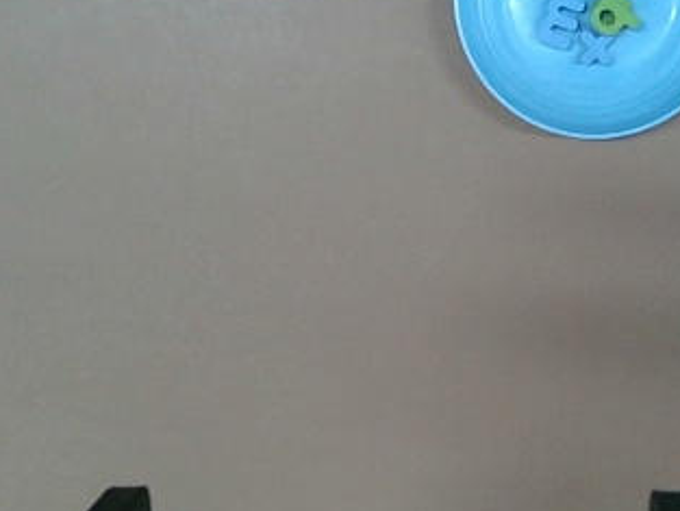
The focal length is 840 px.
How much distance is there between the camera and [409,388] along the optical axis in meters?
0.66

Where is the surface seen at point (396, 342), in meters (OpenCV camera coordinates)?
(0.045, 0.067, 0.654)

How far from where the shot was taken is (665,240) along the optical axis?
23.85 inches

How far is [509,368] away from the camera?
645mm

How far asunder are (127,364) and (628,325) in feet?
1.29

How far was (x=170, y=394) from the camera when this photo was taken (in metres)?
0.69

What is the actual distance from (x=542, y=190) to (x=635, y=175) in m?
0.07

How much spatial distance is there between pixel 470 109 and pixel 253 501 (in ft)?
1.17

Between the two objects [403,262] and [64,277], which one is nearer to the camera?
[403,262]

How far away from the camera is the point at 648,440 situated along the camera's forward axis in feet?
2.10

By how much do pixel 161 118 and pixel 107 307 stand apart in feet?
0.51

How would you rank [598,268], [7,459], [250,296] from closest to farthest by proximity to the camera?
1. [598,268]
2. [250,296]
3. [7,459]

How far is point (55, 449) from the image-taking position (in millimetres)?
716

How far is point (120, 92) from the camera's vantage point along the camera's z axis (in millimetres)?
648

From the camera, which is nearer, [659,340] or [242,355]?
[659,340]

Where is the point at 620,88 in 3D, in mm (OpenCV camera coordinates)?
(202, -120, 582)

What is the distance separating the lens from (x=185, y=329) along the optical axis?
678 mm

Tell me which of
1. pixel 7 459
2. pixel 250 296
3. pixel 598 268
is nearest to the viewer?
pixel 598 268

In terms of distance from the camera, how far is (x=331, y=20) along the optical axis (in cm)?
61.2

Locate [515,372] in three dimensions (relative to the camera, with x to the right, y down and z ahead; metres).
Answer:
(0.137, 0.091, 0.645)

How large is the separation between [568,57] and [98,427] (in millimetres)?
466

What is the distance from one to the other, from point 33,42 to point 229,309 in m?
0.24
